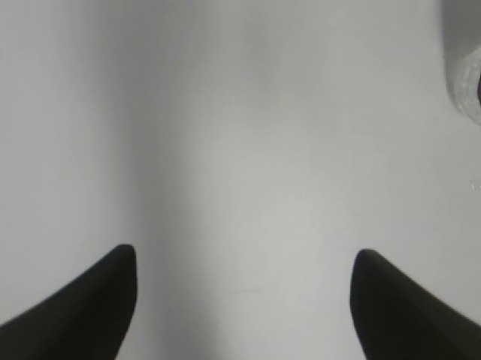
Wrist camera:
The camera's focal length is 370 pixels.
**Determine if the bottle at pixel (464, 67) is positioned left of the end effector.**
nope

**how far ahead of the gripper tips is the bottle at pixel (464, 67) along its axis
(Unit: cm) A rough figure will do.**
~18 centimetres

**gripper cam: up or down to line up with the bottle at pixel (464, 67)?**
up

